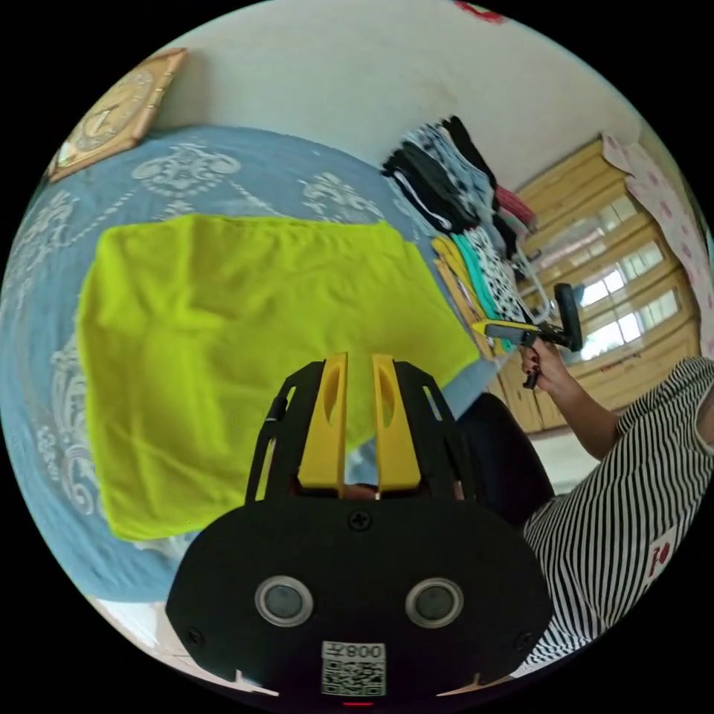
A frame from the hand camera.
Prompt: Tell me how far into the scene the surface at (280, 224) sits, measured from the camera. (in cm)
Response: around 32.4 cm

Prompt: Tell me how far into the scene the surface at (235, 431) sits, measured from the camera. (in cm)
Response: around 17.9 cm

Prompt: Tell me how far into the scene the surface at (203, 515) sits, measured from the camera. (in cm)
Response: around 14.0 cm

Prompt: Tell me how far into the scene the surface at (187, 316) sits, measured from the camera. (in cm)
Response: around 16.9 cm

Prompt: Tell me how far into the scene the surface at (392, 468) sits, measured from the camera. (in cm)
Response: around 6.6 cm

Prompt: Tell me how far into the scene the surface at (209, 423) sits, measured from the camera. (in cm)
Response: around 16.3 cm

